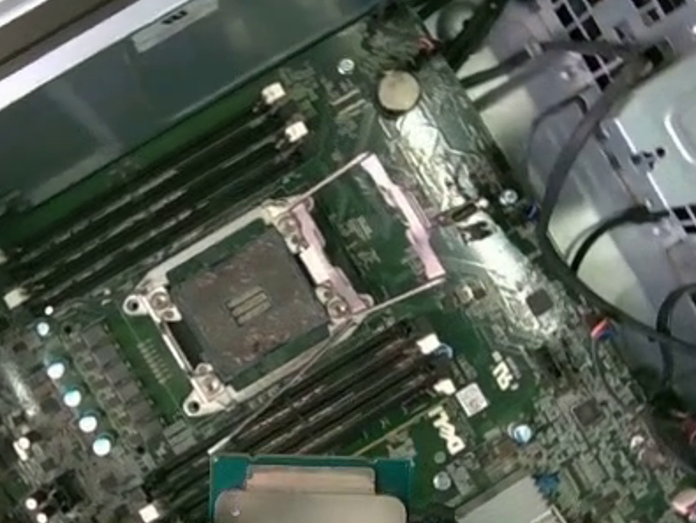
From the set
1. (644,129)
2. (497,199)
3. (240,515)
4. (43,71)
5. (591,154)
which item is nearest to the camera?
(240,515)

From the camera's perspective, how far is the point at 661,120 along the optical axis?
275mm

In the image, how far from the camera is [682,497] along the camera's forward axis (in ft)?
1.168

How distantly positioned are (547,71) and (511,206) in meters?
0.077

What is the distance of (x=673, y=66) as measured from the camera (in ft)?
0.911

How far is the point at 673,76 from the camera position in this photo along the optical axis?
27.6cm

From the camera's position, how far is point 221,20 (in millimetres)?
243

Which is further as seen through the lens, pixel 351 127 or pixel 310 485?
pixel 351 127

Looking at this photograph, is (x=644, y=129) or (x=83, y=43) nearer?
(x=83, y=43)

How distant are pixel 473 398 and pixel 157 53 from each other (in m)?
0.216

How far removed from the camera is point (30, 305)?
307 millimetres

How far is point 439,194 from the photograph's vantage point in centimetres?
34.7

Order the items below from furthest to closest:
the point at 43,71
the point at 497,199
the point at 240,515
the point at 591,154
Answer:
1. the point at 591,154
2. the point at 497,199
3. the point at 43,71
4. the point at 240,515

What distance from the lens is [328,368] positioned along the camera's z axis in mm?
331

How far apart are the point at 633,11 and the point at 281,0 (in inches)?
6.27

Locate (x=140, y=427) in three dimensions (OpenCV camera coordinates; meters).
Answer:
(-0.097, 0.078, 0.318)

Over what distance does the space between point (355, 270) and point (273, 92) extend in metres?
0.092

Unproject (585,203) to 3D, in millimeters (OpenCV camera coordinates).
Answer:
(121, -30, 373)

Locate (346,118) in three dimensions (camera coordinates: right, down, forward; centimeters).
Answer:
(-0.1, -6.9, 34.1)

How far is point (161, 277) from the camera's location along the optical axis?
12.74 inches

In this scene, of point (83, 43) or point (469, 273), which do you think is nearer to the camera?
point (83, 43)

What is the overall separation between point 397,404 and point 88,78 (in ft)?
0.664

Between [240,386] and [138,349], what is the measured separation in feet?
0.169
